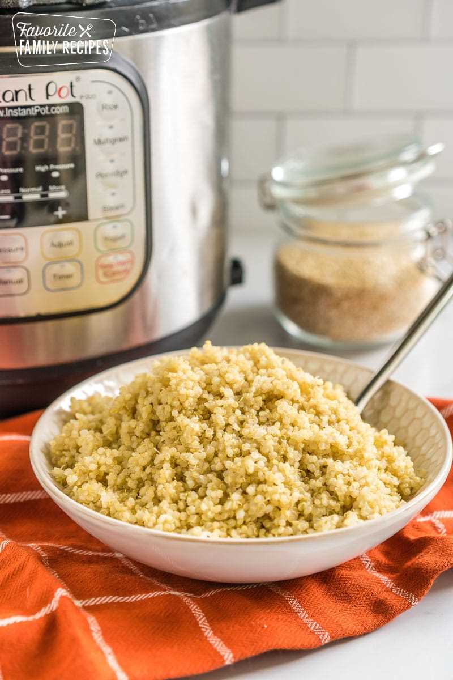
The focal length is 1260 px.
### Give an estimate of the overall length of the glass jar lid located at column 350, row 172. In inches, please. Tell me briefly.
Somewhere around 4.3 inches.

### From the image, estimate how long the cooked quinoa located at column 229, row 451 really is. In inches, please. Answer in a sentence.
I make the cooked quinoa located at column 229, row 451 about 6.2 inches.

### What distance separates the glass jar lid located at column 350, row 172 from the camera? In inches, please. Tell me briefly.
28.9 inches, roughly.

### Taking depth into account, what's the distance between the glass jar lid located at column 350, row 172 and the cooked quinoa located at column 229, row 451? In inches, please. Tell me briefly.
approx 9.9 inches

